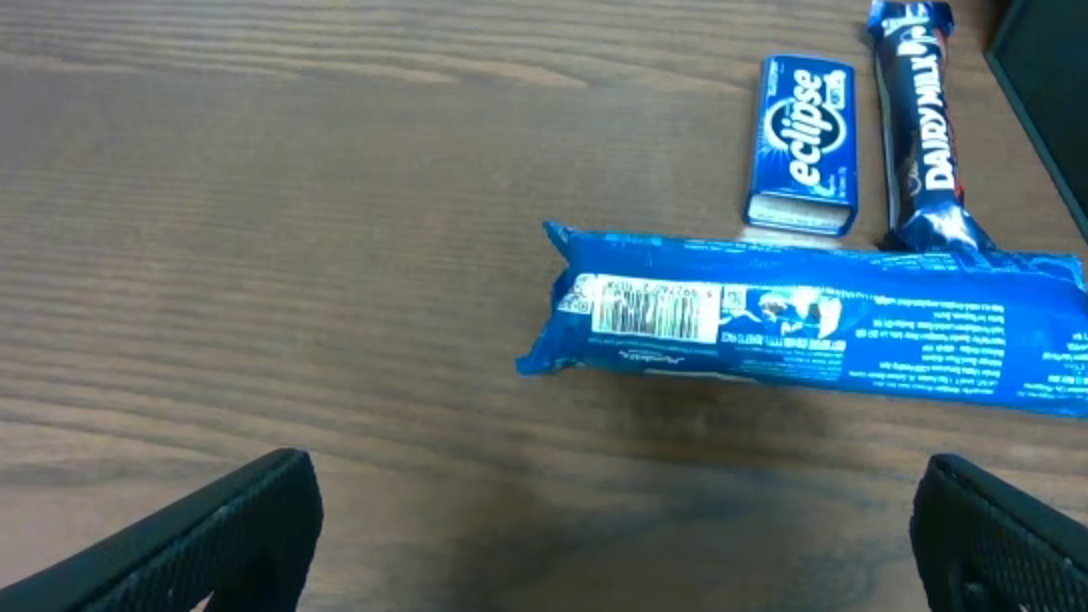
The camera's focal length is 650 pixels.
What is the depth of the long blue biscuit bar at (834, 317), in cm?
18.8
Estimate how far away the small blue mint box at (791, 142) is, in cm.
24.2
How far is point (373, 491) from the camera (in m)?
0.198
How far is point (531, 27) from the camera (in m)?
0.326
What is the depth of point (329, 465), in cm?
20.2
